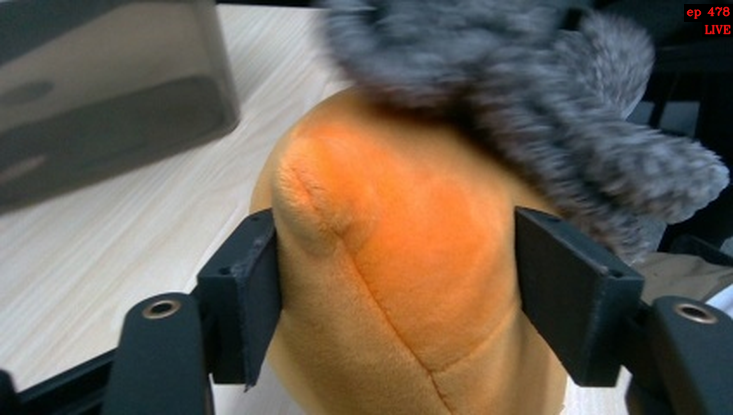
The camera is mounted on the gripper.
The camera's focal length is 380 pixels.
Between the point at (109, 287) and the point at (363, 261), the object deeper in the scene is the point at (109, 287).
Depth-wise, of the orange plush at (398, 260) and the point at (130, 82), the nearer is the orange plush at (398, 260).
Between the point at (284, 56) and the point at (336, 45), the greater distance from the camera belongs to the point at (284, 56).
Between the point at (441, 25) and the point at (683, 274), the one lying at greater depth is the point at (683, 274).
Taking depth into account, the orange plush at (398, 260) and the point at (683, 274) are 34 centimeters apart.
